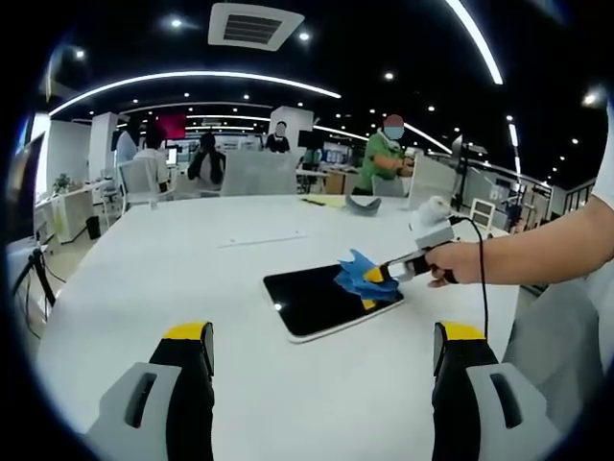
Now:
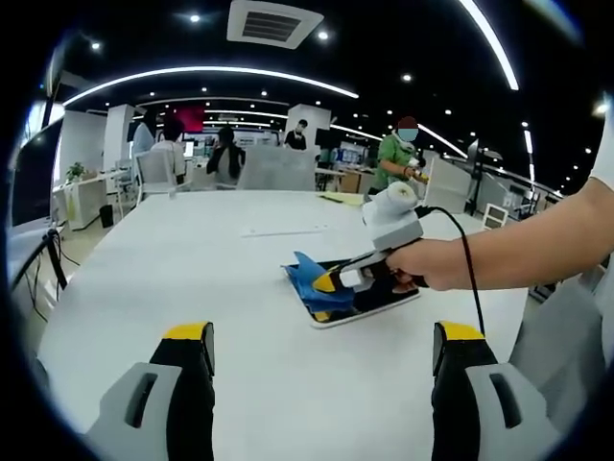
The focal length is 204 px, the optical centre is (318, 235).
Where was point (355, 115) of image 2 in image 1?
[338, 115]
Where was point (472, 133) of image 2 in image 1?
[456, 129]
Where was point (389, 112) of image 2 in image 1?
[372, 111]
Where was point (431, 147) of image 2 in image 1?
[415, 144]
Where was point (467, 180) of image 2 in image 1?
[452, 175]
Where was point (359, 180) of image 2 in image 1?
[343, 180]
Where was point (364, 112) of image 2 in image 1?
[346, 112]
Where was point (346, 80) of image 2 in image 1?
[328, 80]
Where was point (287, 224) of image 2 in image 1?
[267, 231]
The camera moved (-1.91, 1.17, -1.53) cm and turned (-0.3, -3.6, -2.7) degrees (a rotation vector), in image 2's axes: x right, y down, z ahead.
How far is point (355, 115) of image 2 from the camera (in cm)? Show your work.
Same point in image 1: (338, 115)
Lens distortion: too large to triangulate
Depth by eye ~ 564.8 cm
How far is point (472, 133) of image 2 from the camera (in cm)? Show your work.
Same point in image 1: (456, 129)
Lens distortion: too large to triangulate
Depth by eye ~ 392.7 cm
